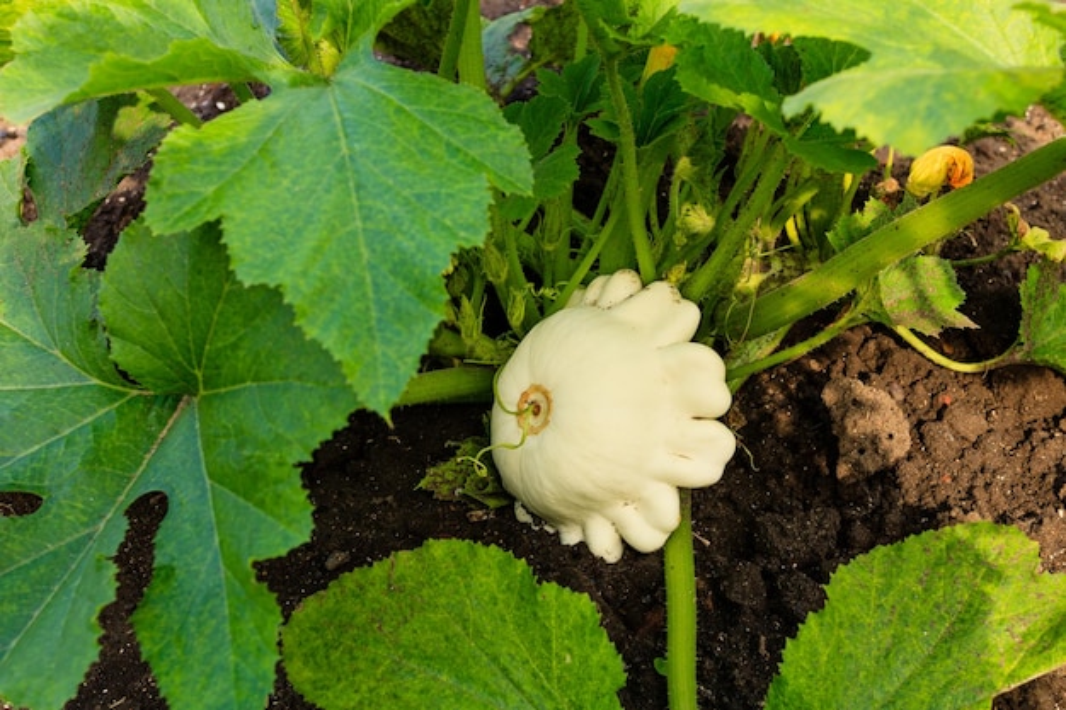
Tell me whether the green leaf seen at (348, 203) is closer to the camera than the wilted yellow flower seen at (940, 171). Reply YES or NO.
YES
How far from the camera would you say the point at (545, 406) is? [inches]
About 40.5 inches
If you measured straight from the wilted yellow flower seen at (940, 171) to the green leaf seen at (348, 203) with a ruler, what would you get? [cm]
About 43.5 centimeters
